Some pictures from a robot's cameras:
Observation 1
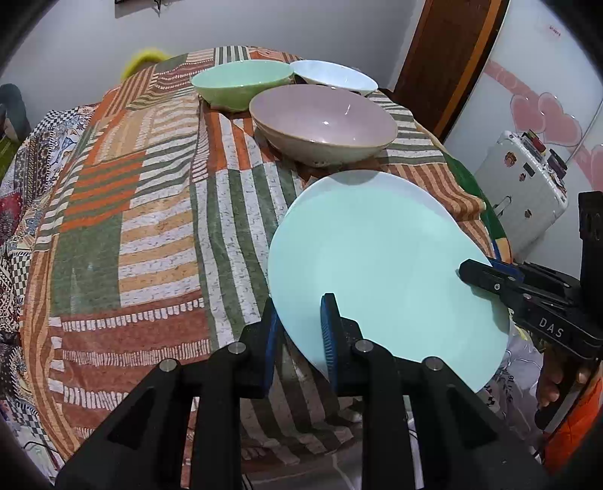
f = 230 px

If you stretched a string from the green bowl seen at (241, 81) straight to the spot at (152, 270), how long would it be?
Around 30.9 cm.
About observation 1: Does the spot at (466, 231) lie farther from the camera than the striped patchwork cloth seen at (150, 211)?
Yes.
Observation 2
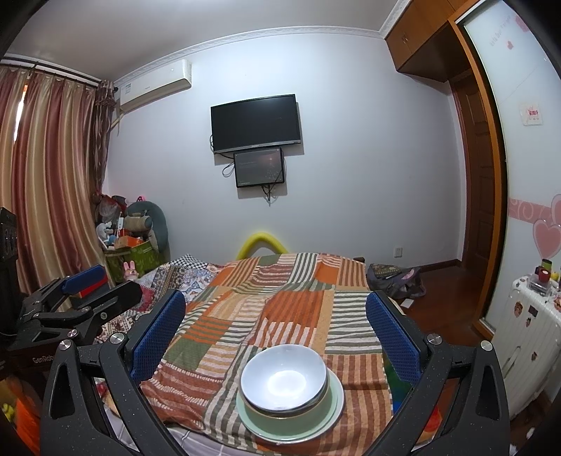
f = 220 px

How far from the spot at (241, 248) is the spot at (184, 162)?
Around 94.0 cm.
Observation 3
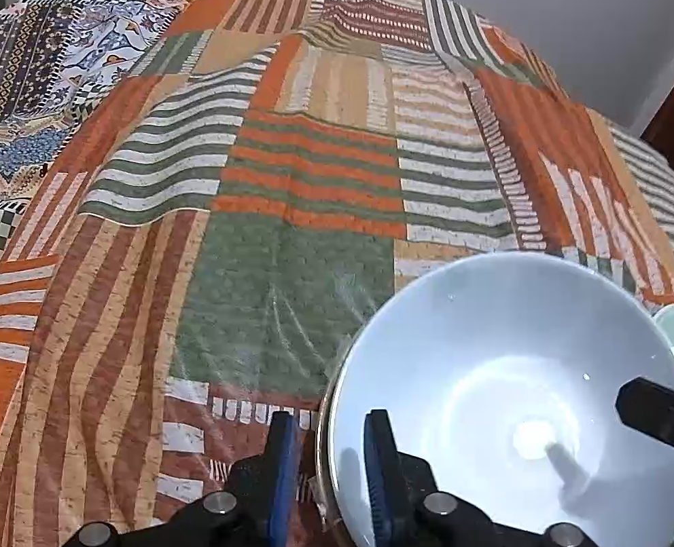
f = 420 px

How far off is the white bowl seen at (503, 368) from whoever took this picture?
Around 16.5 cm.
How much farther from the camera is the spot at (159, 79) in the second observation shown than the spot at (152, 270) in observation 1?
131.0 cm.
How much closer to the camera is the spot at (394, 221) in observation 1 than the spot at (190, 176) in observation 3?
8.3 cm.
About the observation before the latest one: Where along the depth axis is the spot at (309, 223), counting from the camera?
Around 180.4 cm.
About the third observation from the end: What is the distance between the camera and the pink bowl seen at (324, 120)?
Around 25.6 cm.
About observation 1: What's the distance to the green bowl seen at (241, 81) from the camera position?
Around 29.3 cm.
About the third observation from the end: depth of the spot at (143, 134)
Around 25.2 cm.
